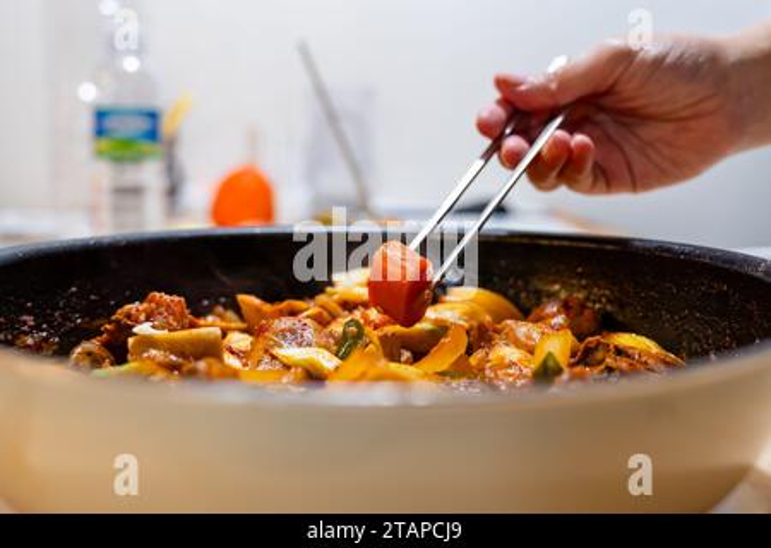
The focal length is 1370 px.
The length of the diced vegetable @ (179,343) is about 3 cm.
distance from the diced vegetable @ (179,343) to the metal tongs @ (473,177) is roughly 17 cm
In this photo, of the metal tongs @ (473,177) and the diced vegetable @ (179,343), the more distant one is the metal tongs.
